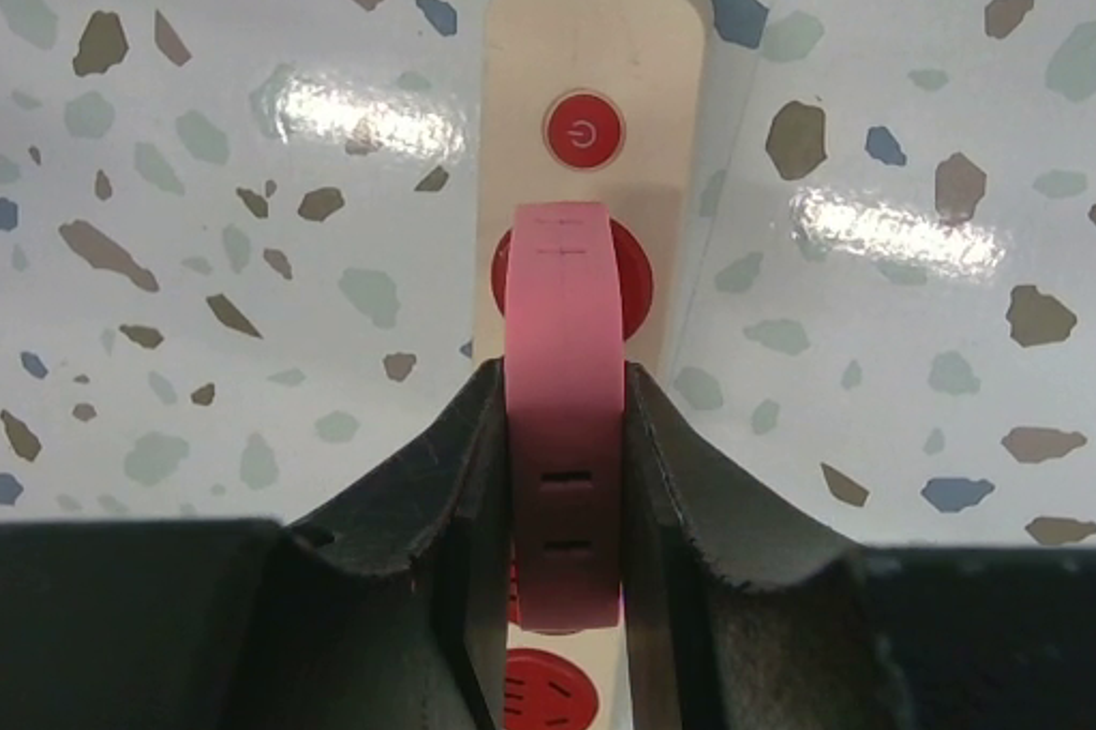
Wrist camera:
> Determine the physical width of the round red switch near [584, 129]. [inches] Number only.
0.6
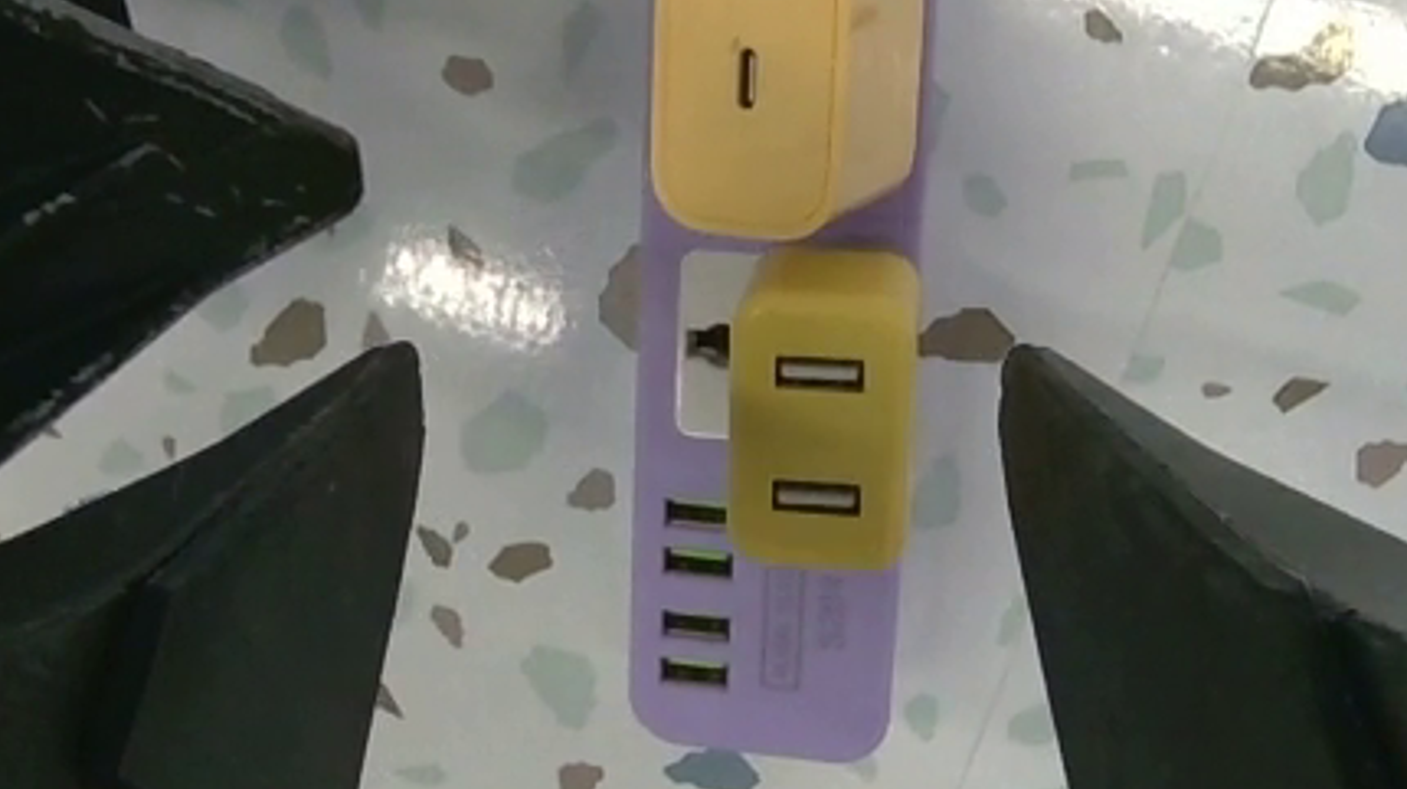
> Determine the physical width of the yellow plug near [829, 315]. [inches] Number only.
1.0
